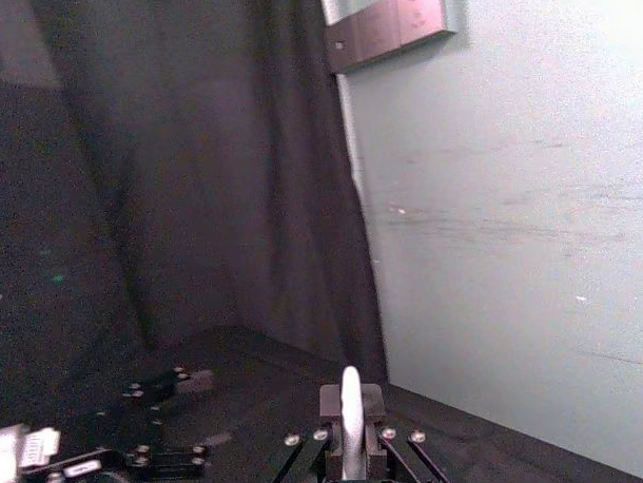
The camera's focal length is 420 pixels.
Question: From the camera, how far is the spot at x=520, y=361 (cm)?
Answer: The camera is 73.9 centimetres from the spot at x=520, y=361.

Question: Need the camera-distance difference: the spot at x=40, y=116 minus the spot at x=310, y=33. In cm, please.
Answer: About -17.3 centimetres.

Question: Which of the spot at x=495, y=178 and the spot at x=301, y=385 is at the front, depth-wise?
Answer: The spot at x=301, y=385, it seems.

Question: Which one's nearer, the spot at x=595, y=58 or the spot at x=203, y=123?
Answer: The spot at x=595, y=58 is closer.

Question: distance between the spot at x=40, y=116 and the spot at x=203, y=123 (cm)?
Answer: Around 26.3 centimetres, point to point.

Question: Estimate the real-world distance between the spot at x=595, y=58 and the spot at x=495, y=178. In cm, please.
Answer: Best guess: 21.2 centimetres.

